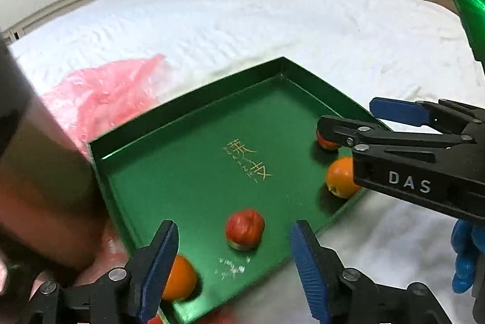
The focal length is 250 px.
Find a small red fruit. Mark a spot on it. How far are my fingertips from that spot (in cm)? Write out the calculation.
Where the fingertips would meet: at (231, 226), depth ≈ 13.1 cm
Small red fruit: at (245, 225), depth ≈ 18.8 cm
Ahead = object depth − fingertip depth = 18.8 − 13.1 = 5.7 cm
Right of the fingertips ≈ 1.1 cm
Down from the fingertips ≈ 1.5 cm
Straight-line distance = √(ahead² + right² + down²) = √(5.7² + 1.1² + 1.5²) = 6.0 cm
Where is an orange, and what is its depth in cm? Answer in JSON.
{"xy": [182, 278], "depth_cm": 16.3}
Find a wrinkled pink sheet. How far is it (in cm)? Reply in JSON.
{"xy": [92, 101], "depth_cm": 27.1}
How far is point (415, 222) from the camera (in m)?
0.191
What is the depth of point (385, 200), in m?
0.218
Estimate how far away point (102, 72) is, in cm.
35.1
